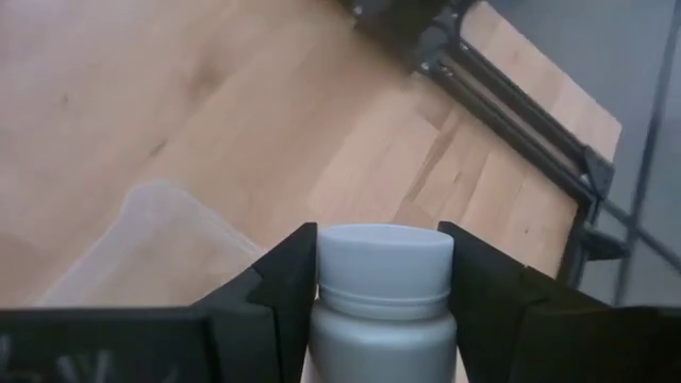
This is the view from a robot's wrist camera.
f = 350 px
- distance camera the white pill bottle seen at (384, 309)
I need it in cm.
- Relative to the camera, the white pill bottle seen at (384, 309) sits at a depth of 7.9cm.
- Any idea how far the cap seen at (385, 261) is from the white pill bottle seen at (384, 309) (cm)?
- A straight line from the cap seen at (385, 261) to the white pill bottle seen at (384, 309) would be 1.1cm long.
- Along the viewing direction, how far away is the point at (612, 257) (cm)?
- The range from the camera to the point at (612, 257) is 47.4cm.
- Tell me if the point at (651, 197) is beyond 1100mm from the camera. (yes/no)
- Yes
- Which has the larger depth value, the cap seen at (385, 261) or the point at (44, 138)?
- Of the two, the cap seen at (385, 261) and the point at (44, 138), the farther is the point at (44, 138).
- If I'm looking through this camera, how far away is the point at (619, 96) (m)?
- From where the picture was taken, the point at (619, 96) is about 2.141m away.
